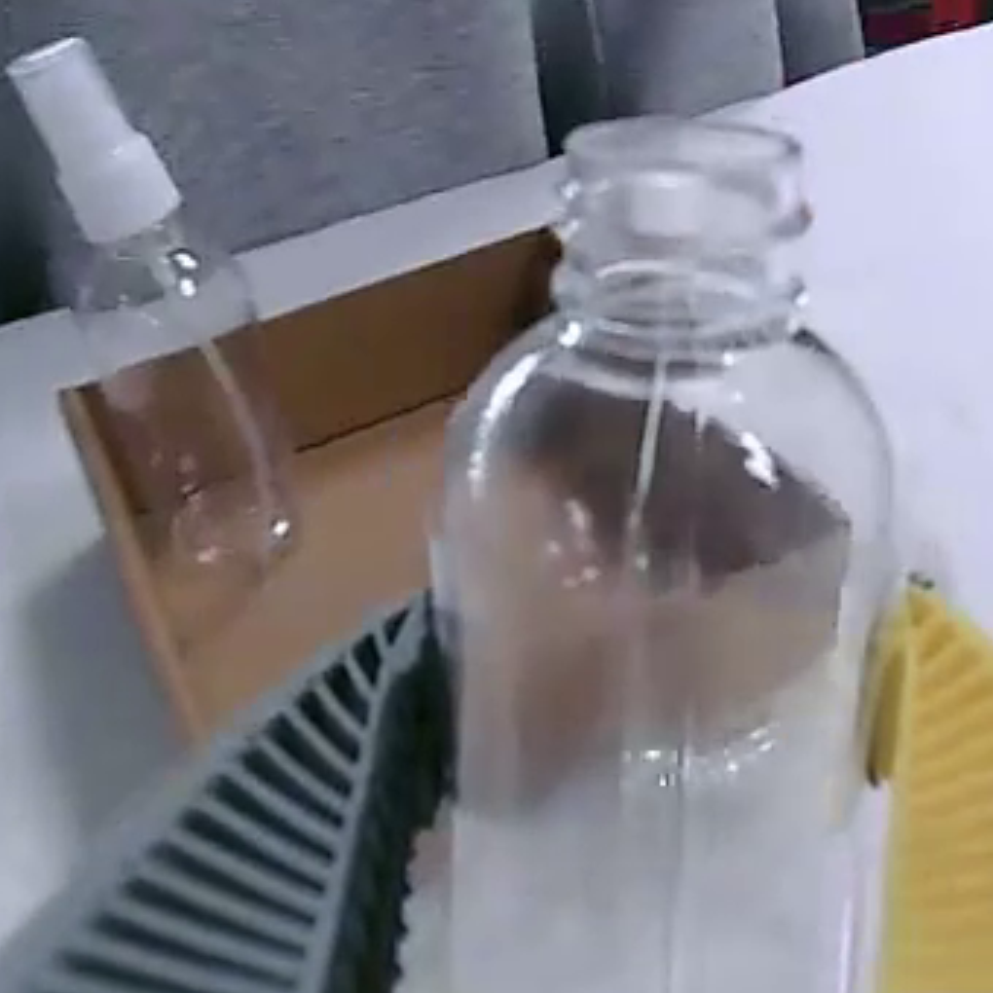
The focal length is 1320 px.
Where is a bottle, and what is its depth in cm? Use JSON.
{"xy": [664, 559], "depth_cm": 11.2}
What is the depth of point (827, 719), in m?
0.119
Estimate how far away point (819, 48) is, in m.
0.649
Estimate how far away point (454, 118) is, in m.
0.578
